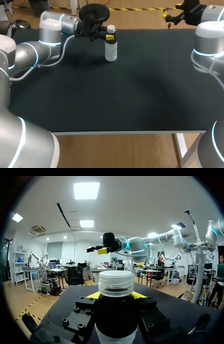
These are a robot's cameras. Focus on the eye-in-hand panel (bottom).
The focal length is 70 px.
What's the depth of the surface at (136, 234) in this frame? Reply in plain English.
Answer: 3.02 metres.
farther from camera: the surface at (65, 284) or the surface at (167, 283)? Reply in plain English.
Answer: The surface at (167, 283) is deeper.
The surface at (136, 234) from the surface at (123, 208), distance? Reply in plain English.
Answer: About 1.75 metres.
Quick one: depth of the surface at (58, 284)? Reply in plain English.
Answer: Looks like 1.69 metres.
